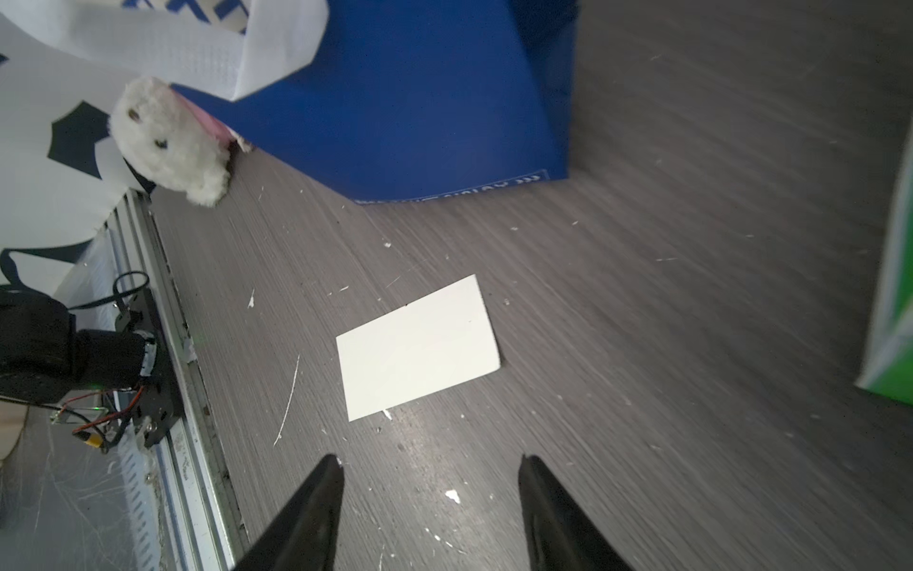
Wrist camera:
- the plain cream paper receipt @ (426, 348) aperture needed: 7 centimeters
